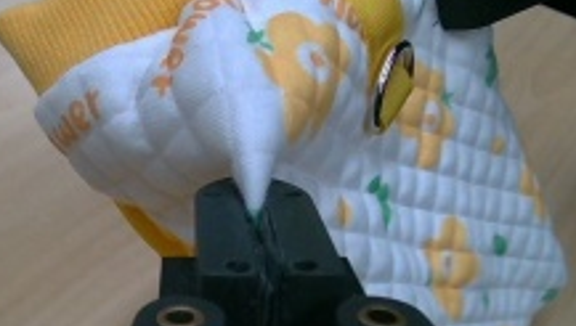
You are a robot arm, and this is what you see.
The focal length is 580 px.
(1) Estimate how far from the lens pixel (9, 226) is. In cm, please. Tell me briefly.
Solution: About 26.3 cm from the camera.
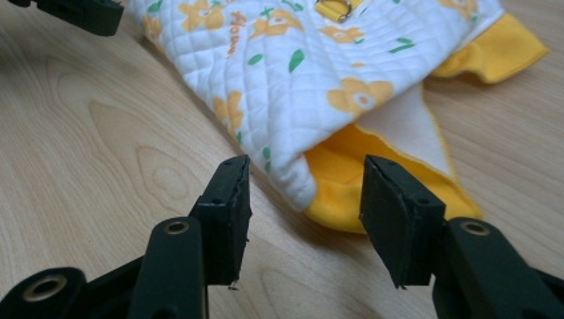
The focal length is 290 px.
(2) Estimate how far from the lens pixel (173, 297) is. In cm, please. Tell me briefly.
Solution: About 4.8 cm from the camera.
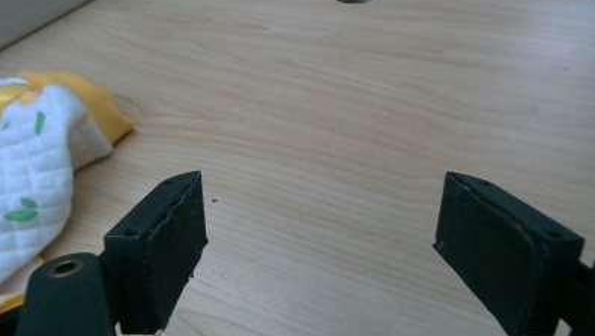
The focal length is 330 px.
(3) Estimate how far from the lens pixel (74, 165) is. In cm, please. Tell me briefly.
Solution: About 22.1 cm from the camera.
